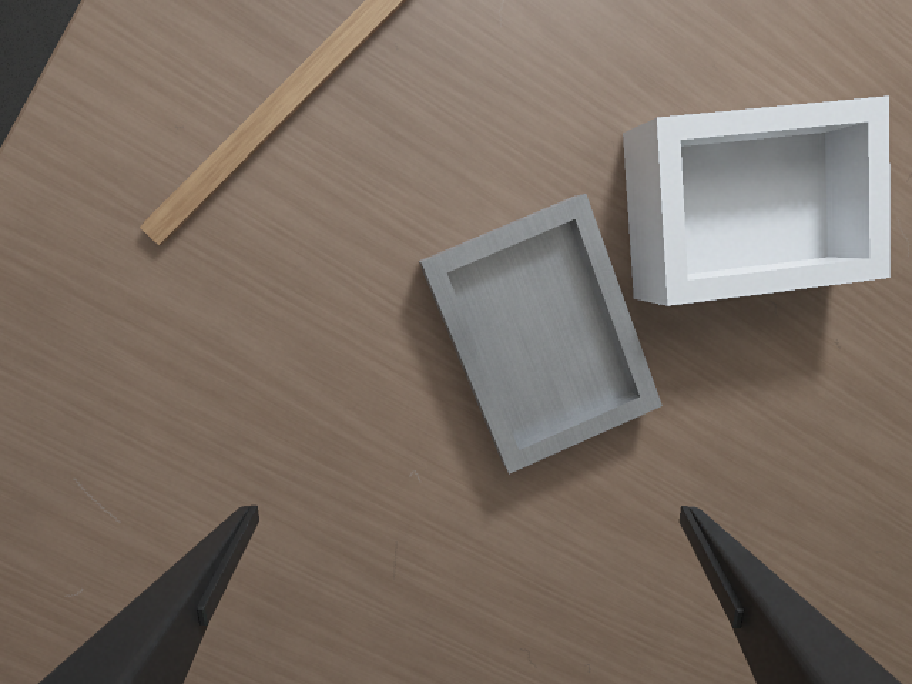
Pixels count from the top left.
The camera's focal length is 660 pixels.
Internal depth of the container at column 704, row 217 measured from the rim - 0.023 meters
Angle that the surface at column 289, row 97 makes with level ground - 1°
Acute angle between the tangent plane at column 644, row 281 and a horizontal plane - 90°
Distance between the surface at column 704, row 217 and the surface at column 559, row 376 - 0.084 meters
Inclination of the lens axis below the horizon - 79°
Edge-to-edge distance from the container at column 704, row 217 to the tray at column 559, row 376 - 0.009 meters
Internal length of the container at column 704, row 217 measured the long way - 0.071 meters
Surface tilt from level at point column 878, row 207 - 0°
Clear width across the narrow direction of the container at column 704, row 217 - 0.049 meters
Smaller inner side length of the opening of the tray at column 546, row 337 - 0.051 meters
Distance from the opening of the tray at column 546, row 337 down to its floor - 0.009 meters
